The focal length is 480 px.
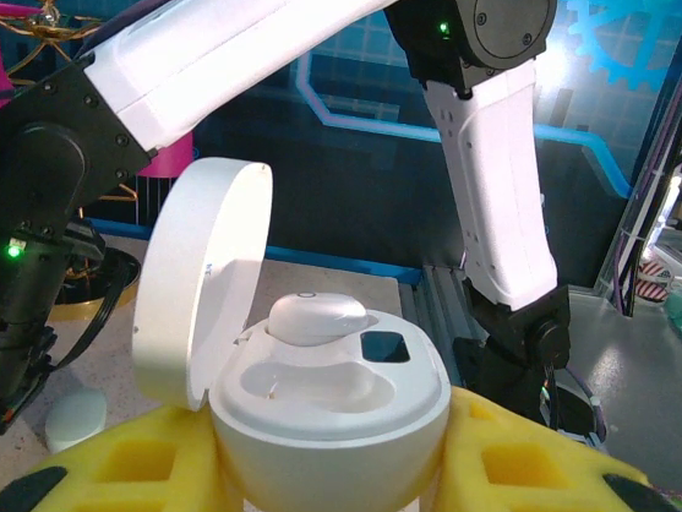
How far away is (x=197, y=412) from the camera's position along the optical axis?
0.076 metres

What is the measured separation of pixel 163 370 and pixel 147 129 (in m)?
0.199

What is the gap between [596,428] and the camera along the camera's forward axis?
1.575 feet

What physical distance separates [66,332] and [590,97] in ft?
2.388

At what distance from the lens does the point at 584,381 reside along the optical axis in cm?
55.5

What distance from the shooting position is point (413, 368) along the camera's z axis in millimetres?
78

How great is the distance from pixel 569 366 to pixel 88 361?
53.4 centimetres

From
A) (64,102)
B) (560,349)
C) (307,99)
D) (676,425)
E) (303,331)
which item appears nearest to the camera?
(303,331)

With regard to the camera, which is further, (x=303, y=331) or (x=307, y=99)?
(x=307, y=99)

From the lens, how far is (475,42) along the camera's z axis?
0.868 ft

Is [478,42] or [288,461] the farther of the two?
[478,42]

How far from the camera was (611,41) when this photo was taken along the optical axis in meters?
0.637

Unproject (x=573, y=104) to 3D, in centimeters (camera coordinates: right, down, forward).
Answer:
(32.7, -21.3, 67.2)

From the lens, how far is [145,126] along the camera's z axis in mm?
232

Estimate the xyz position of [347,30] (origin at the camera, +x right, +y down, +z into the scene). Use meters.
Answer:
(0.008, -0.308, 0.642)

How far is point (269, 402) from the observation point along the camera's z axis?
67mm

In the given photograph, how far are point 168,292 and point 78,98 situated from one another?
20.2cm
